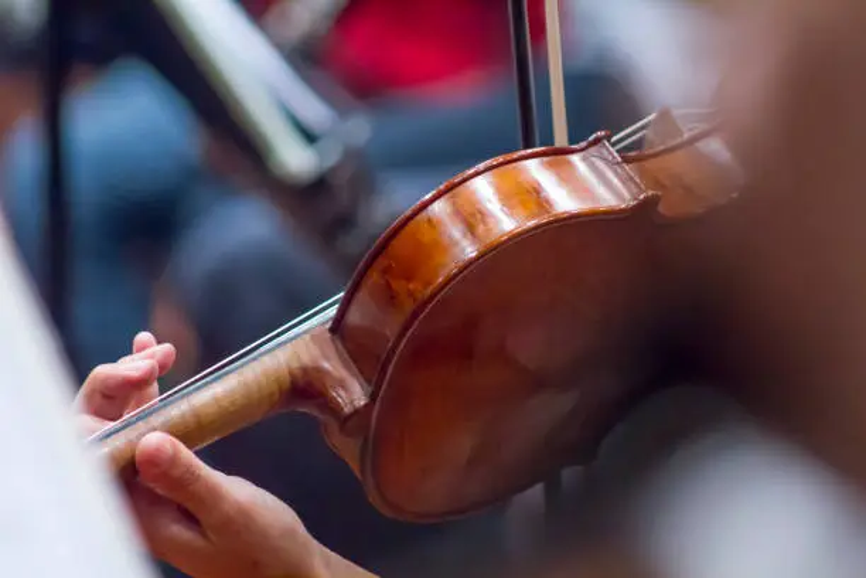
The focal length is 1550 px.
depth of the violin neck
[centimetres] A rough figure will do. Leave out the unit.
Answer: 70
Range to pixel (853, 133)? [centimetres] A rough figure will do. Leave out the unit.
Answer: 62
Range to pixel (19, 349)? [centimetres] A rough figure will do. Leave out the unit.
Answer: 44
Please tell me the depth of pixel (728, 431) as seen from the camera. [centimetres] A rough figure will do. Leave out the unit.
Answer: 70
